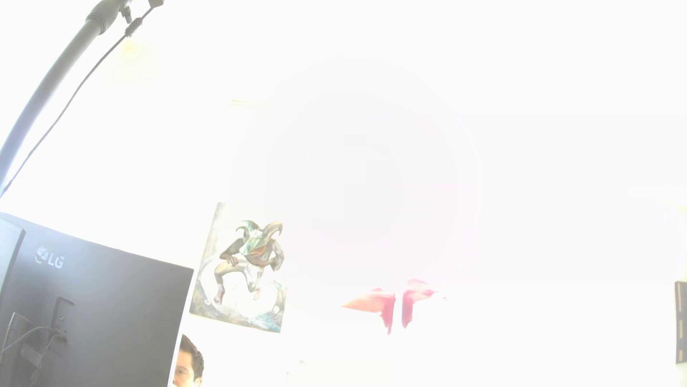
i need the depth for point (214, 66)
about 122.2 cm
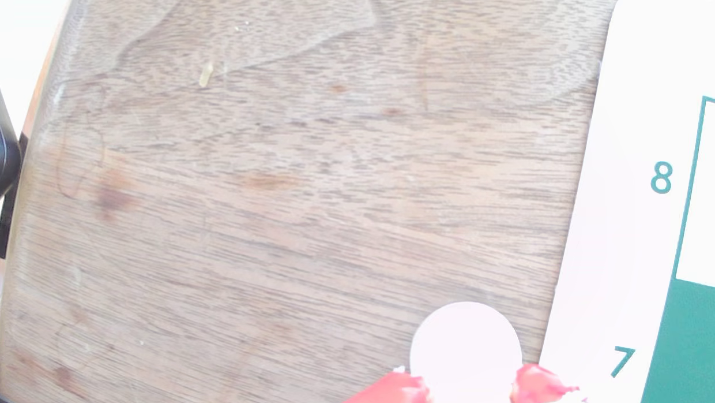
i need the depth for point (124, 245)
about 15.5 cm
